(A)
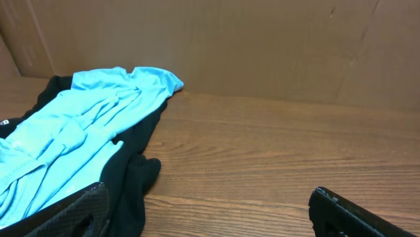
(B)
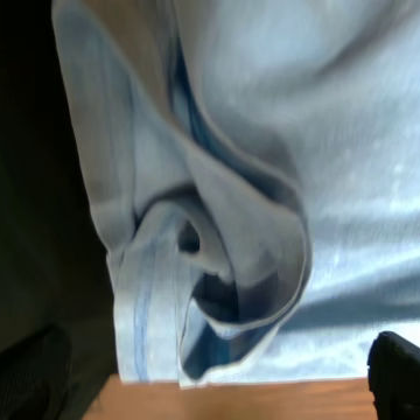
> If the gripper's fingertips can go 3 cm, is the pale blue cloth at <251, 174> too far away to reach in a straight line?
Yes
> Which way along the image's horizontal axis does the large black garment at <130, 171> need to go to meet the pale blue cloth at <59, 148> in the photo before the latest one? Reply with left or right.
Left
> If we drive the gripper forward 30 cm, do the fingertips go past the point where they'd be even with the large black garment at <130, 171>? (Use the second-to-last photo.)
Yes
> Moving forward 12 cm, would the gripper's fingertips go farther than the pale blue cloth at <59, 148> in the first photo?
No
